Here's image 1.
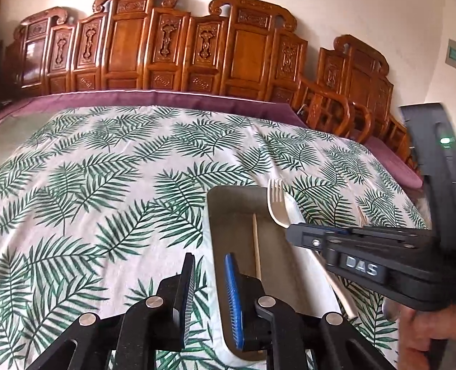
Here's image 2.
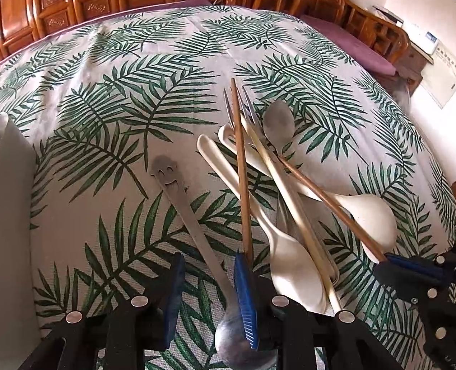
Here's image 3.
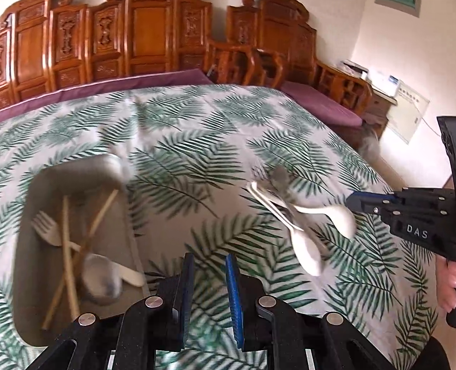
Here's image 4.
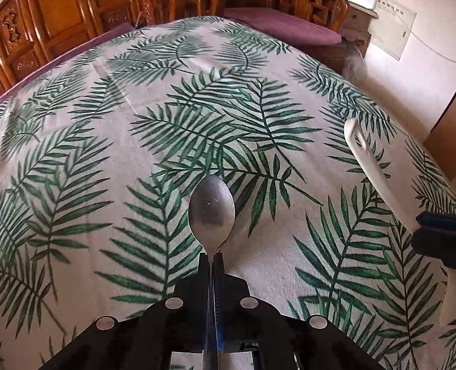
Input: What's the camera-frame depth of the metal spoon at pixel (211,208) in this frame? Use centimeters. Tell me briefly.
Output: The metal spoon at pixel (211,208) sits about 13.8 cm away.
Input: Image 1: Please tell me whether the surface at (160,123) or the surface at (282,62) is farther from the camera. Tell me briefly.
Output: The surface at (282,62) is further.
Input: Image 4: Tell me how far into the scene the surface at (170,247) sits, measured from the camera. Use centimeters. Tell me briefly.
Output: Maybe 13.1 cm.
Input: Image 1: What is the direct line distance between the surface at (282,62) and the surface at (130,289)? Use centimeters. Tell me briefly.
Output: They're about 133.2 cm apart.
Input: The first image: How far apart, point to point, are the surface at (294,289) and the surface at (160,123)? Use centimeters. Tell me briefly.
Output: It comes to 46.4 cm.
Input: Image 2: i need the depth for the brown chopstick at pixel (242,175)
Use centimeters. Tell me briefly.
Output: The depth is 14.4 cm.
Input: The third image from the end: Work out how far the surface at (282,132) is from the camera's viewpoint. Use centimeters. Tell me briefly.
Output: The camera is 18.3 cm from the surface at (282,132).
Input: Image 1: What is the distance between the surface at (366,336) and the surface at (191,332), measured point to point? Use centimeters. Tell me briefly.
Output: The distance is about 22.7 cm.
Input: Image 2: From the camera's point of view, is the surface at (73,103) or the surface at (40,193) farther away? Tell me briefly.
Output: The surface at (73,103), it's more distant.
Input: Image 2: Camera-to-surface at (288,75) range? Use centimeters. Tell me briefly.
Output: It's about 24.9 cm away.
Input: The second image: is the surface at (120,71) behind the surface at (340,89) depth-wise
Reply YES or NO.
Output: NO
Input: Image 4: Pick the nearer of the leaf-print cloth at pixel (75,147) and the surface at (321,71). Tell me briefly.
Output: That's the leaf-print cloth at pixel (75,147).
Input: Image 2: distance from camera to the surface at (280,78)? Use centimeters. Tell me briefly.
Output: The depth is 24.0 cm.
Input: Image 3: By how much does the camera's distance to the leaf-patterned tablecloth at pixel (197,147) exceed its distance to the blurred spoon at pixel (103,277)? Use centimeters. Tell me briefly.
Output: Something like 19.1 cm.
